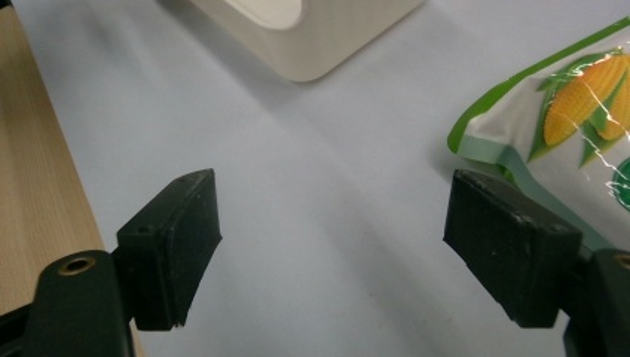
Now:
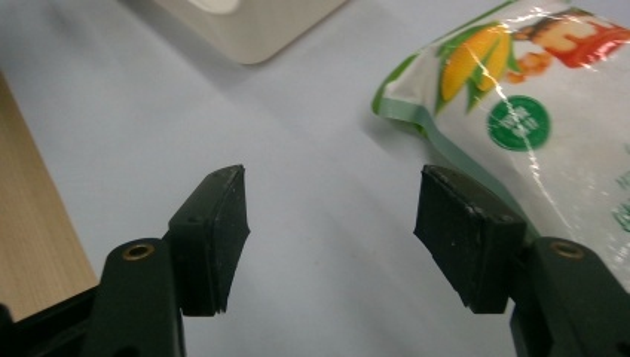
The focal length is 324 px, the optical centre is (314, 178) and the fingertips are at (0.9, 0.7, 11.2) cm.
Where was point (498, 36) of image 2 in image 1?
[624, 70]
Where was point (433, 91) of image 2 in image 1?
[530, 131]
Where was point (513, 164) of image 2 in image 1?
out of view
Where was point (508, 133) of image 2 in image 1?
out of view
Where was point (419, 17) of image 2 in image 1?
[496, 33]
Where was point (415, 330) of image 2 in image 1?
out of view
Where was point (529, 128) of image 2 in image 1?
out of view
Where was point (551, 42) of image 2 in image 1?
out of view
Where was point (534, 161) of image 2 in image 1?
out of view
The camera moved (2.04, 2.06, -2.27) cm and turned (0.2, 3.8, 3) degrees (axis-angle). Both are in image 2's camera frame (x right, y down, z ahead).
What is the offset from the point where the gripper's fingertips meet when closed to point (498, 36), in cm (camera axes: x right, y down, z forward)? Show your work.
Same point in image 1: (624, 70)
Lens distortion: small
With the camera's turn undone = (624, 70) rotated by (-0.2, -3.8, -3) degrees = (579, 63)
Disparity in x = 579 - 498 = 81 px
Pixels from centre = 579 - 314 = 265 px
Depth = (focal length × move right - pixels from centre × move ahead) / disparity = (324 × 2.04 - 265 × (-2.27)) / 81 = (660.96 - (-601.55)) / 81 = 1262.51 / 81 = 15.6 cm
Right of the camera ≈ 9.0 cm
Down from the camera ≈ -6.9 cm
From the fingertips = (right, down, depth) - fingertips = (9.0, -6.9, 15.6) - (0.9, 0.7, 11.2) = (8.1, -7.6, 4.4) cm
Between the fingers? no
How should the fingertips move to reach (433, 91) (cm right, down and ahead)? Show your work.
Same point in image 1: (530, 131)
Lens distortion: small
With the camera's turn undone = (530, 131) rotated by (-0.2, -3.8, -3) degrees = (498, 124)
Disparity in x = 498 - 433 = 65 px
Pixels from centre = 498 - 314 = 184 px
Depth = (focal length × move right - pixels from centre × move ahead) / disparity = (324 × 2.04 - 184 × (-2.27)) / 65 = (660.96 - (-417.68)) / 65 = 1078.64 / 65 = 16.6 cm
Right of the camera = (x - centre x) × depth / focal length = (433 - 314) × 16.6 / 324 = 6.1 cm
Down from the camera = (y - centre y) × depth / focal length = (91 - 178) × 16.6 / 324 = -4.5 cm
From the fingertips = (right, down, depth) - fingertips = (6.1, -4.5, 16.6) - (0.9, 0.7, 11.2) = (5.2, -5.2, 5.4) cm
Between the fingers? no
